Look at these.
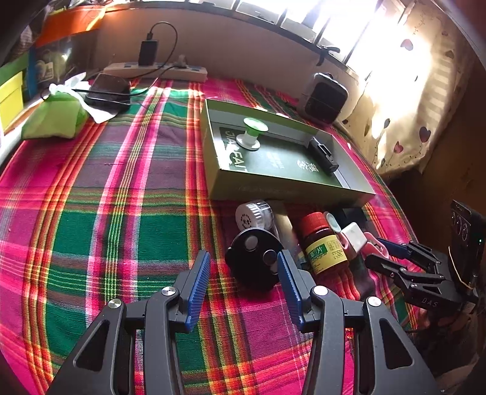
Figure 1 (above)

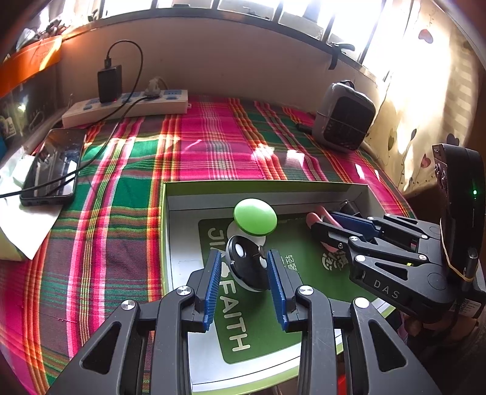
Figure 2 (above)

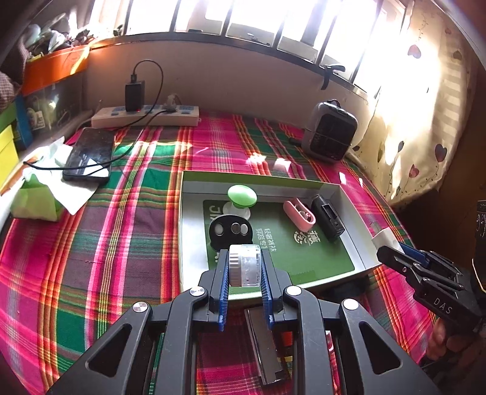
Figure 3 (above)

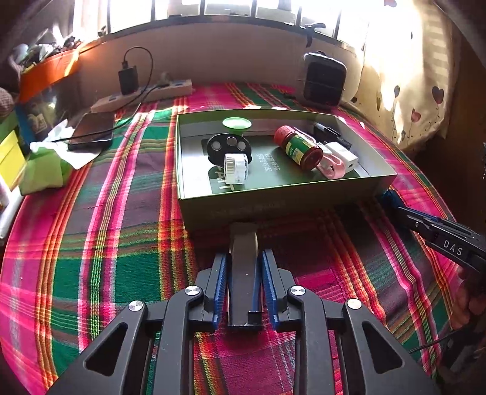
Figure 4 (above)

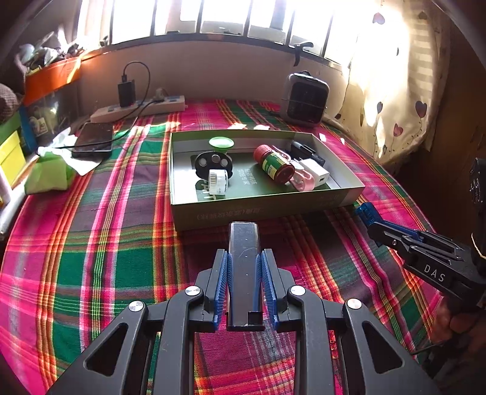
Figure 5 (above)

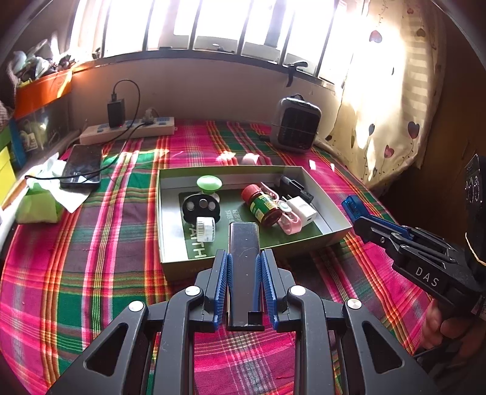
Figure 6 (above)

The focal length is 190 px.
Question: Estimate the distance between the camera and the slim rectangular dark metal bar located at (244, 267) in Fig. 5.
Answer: That's 4.2 inches.

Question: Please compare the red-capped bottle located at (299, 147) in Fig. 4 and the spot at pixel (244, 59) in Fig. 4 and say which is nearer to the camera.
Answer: The red-capped bottle located at (299, 147) in Fig. 4, by the look of it.

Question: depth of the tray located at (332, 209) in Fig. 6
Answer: 10.3 inches, roughly.

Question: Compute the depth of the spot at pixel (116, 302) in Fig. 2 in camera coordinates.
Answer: The depth is 3.9 inches.

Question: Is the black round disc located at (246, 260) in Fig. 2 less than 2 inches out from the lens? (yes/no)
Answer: no

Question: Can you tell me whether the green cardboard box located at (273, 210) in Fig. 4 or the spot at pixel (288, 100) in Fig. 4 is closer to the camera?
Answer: Should be the green cardboard box located at (273, 210) in Fig. 4.

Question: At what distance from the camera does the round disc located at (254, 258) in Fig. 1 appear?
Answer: Estimated at 4.9 inches.

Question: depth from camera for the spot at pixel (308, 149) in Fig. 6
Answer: Its depth is about 17.8 inches.

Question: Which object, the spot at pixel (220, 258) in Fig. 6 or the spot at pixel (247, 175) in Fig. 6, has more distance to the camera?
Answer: Farther: the spot at pixel (247, 175) in Fig. 6

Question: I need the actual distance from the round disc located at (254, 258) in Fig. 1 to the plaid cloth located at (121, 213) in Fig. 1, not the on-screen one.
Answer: Roughly 4.3 inches.

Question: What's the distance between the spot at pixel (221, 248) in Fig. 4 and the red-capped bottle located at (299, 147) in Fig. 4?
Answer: Roughly 5.1 inches.

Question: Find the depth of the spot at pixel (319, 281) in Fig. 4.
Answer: Estimated at 4.8 inches.

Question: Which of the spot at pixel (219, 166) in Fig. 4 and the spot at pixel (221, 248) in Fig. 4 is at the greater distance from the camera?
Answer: That's the spot at pixel (219, 166) in Fig. 4.

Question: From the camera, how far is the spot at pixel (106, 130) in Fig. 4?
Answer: 8.5 inches, roughly.

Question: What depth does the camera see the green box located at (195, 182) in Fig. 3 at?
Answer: Depth: 8.7 inches.

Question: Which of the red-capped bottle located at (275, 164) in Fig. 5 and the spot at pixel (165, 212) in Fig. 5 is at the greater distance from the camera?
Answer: Farther: the red-capped bottle located at (275, 164) in Fig. 5

